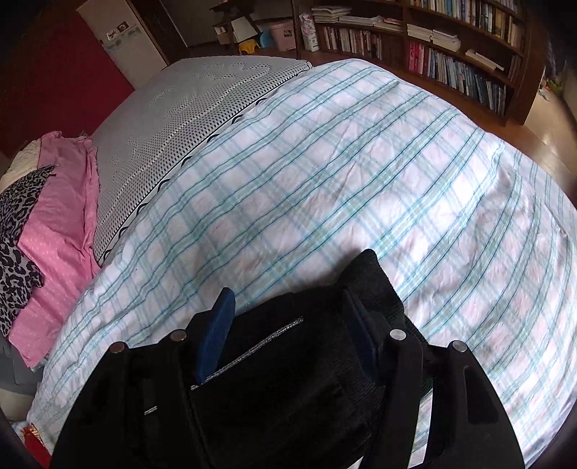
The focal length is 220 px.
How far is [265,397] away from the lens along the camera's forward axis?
10.8cm

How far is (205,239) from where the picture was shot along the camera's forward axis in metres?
0.155

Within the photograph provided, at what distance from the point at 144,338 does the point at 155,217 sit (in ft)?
0.352

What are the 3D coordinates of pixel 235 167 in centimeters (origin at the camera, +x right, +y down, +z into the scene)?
(-4.1, -5.5, 17.0)

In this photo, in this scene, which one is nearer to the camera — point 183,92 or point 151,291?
point 151,291

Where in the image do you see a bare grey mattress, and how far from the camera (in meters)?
(173,119), 0.703 meters

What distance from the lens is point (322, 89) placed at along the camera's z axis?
0.181 meters

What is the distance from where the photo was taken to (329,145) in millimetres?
157

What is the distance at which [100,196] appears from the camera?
655 millimetres

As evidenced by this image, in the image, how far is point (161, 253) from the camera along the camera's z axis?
0.528ft

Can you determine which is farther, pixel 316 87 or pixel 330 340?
pixel 316 87

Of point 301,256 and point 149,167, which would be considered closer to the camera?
point 301,256

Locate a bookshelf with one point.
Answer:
(450,47)

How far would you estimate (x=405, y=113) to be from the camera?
5.95 inches

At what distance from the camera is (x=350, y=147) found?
0.153 metres

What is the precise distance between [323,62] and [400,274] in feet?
6.261

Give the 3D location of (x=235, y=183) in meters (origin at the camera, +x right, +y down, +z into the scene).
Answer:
(-0.039, -0.041, 0.165)

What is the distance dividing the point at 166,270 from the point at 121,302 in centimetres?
6.8

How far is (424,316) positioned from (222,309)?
119 mm
